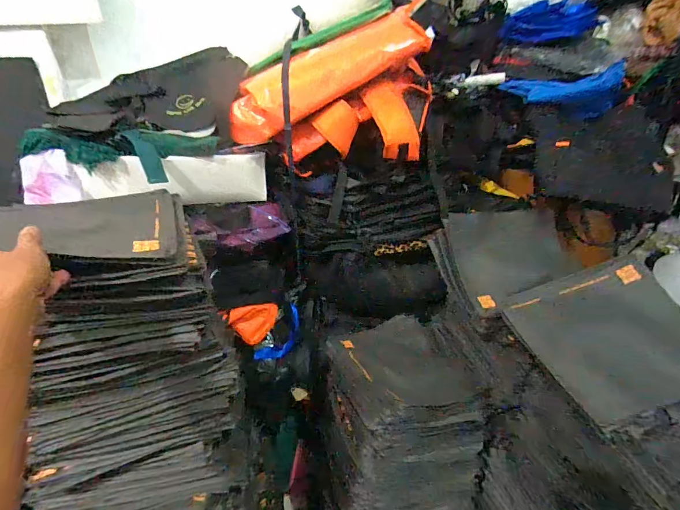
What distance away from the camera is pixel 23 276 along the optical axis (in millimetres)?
355

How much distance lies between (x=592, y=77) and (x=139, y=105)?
3.910 feet

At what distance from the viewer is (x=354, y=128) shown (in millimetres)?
888

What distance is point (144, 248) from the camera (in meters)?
0.490

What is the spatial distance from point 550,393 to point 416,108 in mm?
710

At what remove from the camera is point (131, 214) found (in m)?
0.646

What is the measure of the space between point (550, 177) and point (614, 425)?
0.589m

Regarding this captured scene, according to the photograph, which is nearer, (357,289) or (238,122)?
(238,122)

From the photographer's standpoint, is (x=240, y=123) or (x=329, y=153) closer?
(x=240, y=123)

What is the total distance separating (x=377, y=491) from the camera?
1.041 metres

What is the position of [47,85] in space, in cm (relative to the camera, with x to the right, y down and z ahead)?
(-76.2, -44.1, 95.7)

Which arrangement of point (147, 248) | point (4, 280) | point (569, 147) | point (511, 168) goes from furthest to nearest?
point (511, 168), point (569, 147), point (147, 248), point (4, 280)

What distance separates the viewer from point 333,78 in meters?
0.839

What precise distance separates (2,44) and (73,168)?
467 mm

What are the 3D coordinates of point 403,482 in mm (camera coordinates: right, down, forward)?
(177, 632, 1021)

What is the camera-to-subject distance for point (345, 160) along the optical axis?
924 millimetres

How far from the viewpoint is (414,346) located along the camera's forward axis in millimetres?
1007

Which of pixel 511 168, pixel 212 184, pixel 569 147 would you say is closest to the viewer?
pixel 212 184

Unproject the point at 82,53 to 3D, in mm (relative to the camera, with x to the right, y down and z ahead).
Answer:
(-704, -549, 1003)

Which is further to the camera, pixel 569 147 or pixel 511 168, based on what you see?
pixel 511 168

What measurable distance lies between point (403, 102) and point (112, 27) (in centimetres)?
87.7

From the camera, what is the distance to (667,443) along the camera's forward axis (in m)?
0.537

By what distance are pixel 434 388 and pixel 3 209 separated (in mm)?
996
